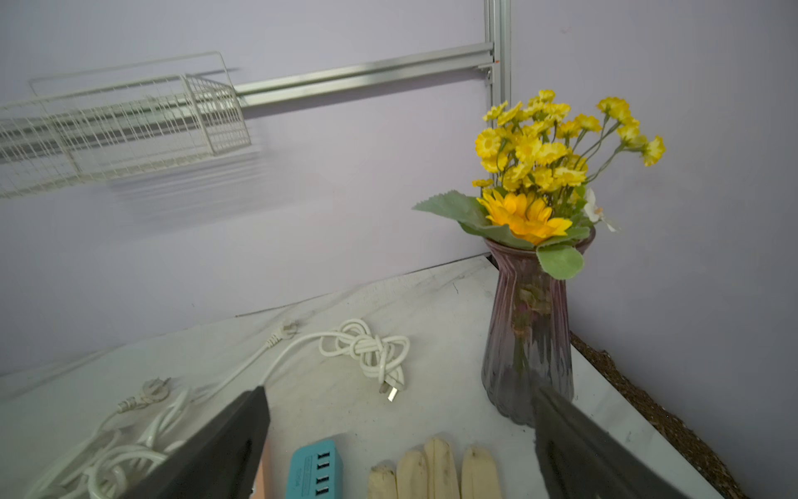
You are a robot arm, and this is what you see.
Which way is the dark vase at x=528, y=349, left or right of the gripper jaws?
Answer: right
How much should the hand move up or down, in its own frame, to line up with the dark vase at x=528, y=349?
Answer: down: 136mm
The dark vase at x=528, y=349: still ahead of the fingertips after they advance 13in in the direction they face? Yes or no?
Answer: no
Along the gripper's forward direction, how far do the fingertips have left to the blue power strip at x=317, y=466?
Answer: 99mm
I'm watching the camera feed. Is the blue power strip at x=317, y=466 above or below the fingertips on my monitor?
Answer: below
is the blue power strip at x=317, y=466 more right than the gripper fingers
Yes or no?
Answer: no
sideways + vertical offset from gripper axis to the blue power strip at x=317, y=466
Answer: left: 81mm, then down: 234mm
